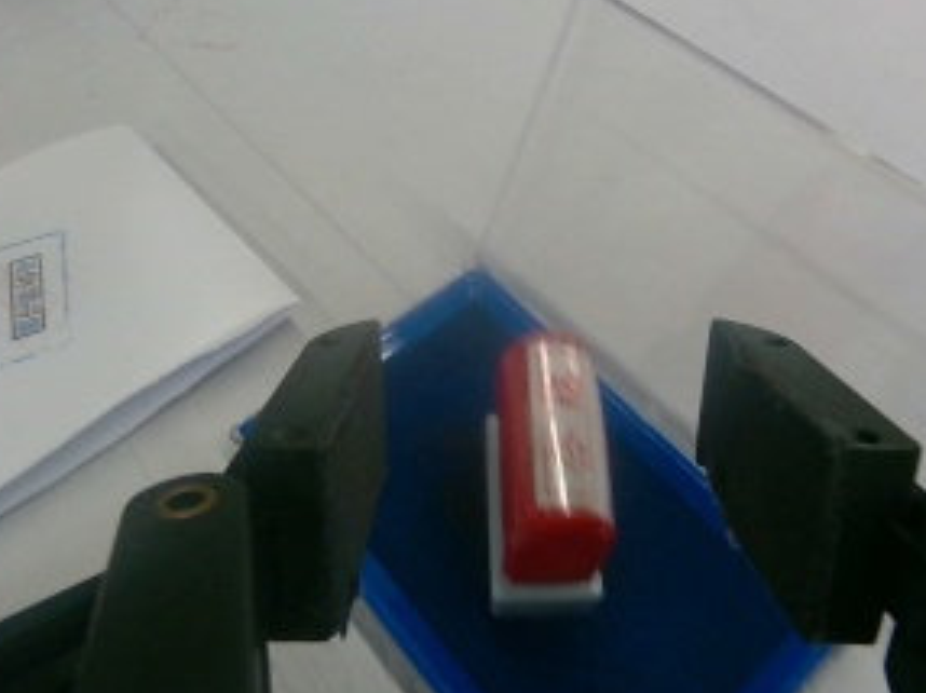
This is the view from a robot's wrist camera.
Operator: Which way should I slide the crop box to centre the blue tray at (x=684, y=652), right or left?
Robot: right
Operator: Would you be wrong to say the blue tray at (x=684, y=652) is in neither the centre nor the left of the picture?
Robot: no
